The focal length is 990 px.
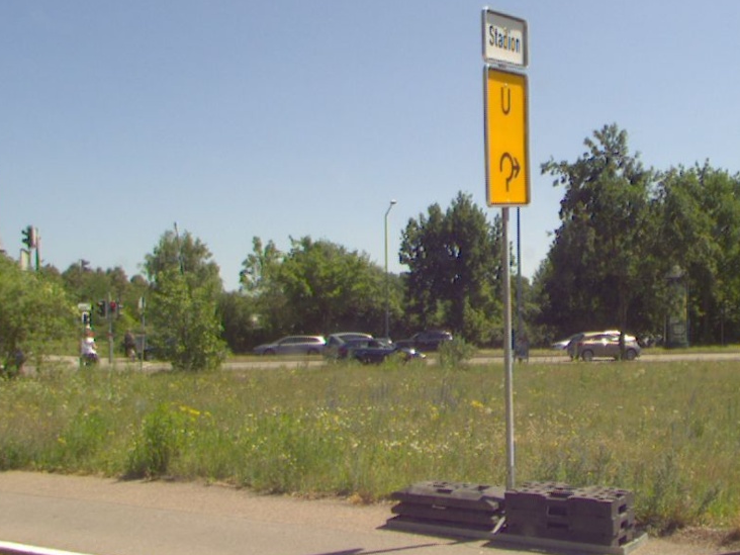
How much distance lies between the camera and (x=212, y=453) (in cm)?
1030

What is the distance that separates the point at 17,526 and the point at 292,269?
6234 centimetres

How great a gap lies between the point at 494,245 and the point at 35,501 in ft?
209

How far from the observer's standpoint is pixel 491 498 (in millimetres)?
6913

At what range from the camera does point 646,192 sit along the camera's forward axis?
4292 centimetres

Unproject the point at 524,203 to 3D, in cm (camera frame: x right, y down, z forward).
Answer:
(112, -51, 714)

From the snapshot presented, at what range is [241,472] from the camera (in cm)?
948

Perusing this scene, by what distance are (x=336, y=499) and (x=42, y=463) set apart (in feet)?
13.1

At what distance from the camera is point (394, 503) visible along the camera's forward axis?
8.09 m

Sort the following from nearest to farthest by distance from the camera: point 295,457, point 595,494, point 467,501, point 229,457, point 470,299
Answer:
point 595,494, point 467,501, point 295,457, point 229,457, point 470,299

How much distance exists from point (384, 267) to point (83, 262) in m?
23.8

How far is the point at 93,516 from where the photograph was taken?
26.8 ft

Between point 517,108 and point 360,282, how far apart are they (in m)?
61.4

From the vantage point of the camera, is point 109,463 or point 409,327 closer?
point 109,463

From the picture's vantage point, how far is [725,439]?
1239 centimetres

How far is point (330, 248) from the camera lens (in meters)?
73.7

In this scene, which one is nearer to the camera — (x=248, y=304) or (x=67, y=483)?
(x=67, y=483)

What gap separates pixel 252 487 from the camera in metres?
9.10

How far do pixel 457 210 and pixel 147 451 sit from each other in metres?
59.9

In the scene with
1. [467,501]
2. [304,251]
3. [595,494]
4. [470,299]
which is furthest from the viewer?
[470,299]

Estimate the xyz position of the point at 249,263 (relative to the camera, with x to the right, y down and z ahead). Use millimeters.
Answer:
(-8439, -927, 71210)

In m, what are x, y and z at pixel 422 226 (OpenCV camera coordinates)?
(3.82, -3.49, 71.80)

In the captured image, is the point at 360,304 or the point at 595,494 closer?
the point at 595,494
